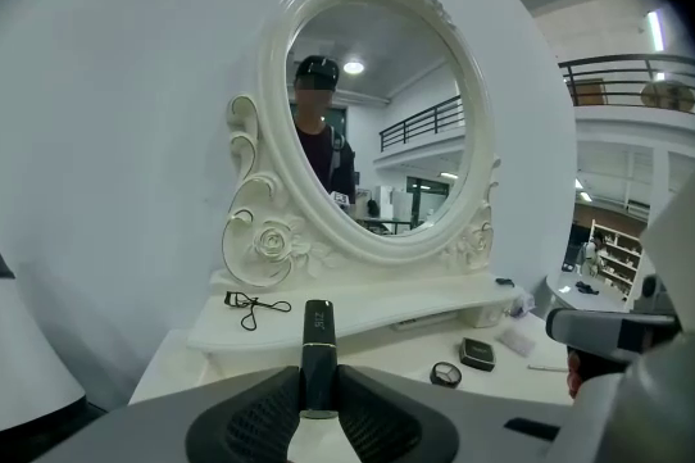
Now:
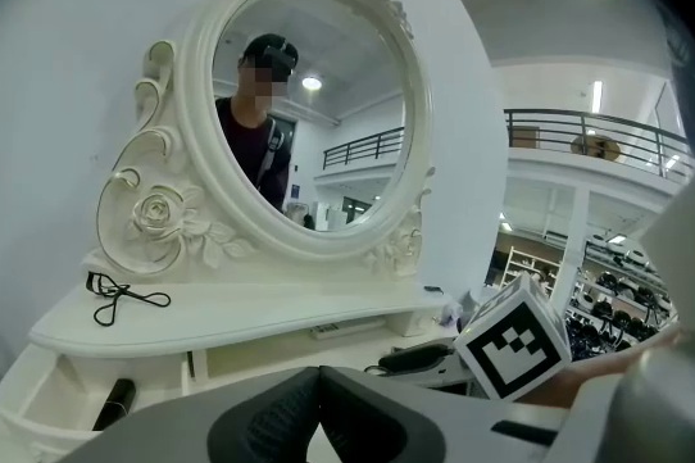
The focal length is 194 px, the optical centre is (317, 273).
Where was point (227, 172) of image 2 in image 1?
[322, 203]
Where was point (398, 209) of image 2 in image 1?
[467, 207]
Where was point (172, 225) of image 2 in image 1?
[285, 250]
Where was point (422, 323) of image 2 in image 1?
[493, 316]
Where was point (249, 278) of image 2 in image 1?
[342, 283]
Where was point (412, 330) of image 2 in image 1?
[483, 322]
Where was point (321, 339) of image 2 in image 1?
[401, 330]
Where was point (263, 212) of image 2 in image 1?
[350, 229]
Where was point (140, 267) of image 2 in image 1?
[260, 282]
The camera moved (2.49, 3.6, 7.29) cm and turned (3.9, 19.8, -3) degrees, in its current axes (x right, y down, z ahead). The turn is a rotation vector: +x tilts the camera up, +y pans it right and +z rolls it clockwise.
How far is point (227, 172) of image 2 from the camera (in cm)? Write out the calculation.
Match in image 1: (322, 203)
Lens distortion: too large to triangulate
Estimated depth ≈ 22.1 cm
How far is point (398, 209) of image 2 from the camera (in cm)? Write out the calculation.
Match in image 1: (467, 207)
Lens distortion: too large to triangulate
Estimated depth ≈ 41.8 cm
